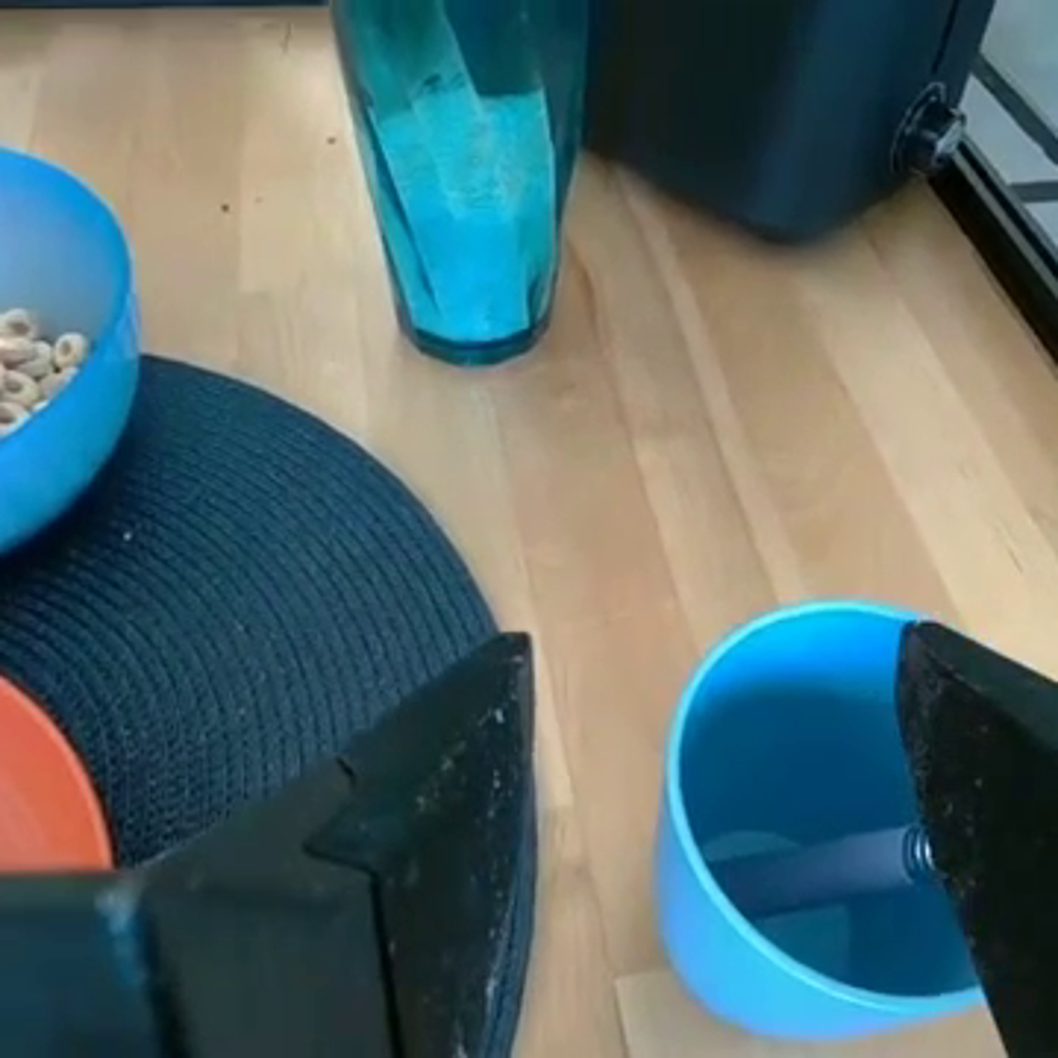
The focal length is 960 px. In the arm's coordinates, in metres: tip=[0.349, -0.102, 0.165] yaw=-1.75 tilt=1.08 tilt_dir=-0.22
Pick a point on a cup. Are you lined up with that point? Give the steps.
Cup: pixel (821, 794)
Spot straight below the gripper: (593, 1038)
Offset right in the picture ≈ 0.055 m
Offset up in the picture ≈ 0.050 m
Picture right, in the arm's axes = (cos(yaw), sin(yaw)) = (cos(-1.75), sin(-1.75)) = (-0.178, -0.984)
Picture up, in the arm's axes = (-sin(yaw), cos(yaw)) = (0.984, -0.178)
Move = offset right × picture right + offset up × picture up = 0.055 × (-0.178, -0.984) + 0.050 × (0.984, -0.178) = (0.039, -0.063) m
New position = tip + move = (0.349, -0.102) + (0.039, -0.063) = (0.388, -0.165) m
Distance to move = √(0.039² + (-0.063)²) = 0.074 m
Lined up (within 0.02 m)? 0.074 ≥ 0.02, so no
